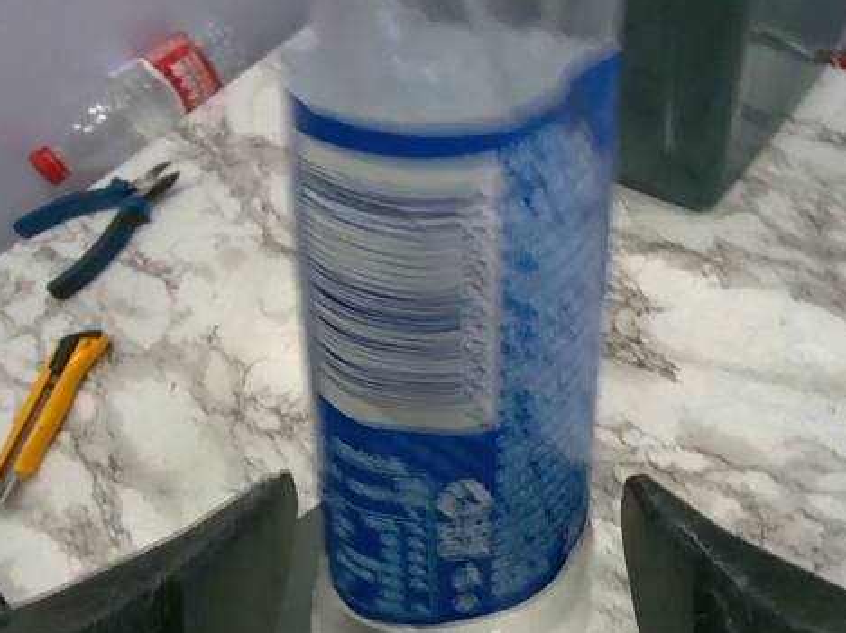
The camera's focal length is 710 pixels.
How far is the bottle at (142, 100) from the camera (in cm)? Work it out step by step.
Real size ≈ 22.2 cm
Edges: (40, 173), (231, 37)
Size in pixels = √((231 − 40)² + (173 − 37)²) = 234 px
Distance from the camera = focal length × real size ÷ size in pixels = 710 × 22.2 ÷ 234 = 67.4 cm
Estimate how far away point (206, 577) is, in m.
0.102
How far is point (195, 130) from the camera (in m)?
0.669
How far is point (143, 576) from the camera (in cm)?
9.3
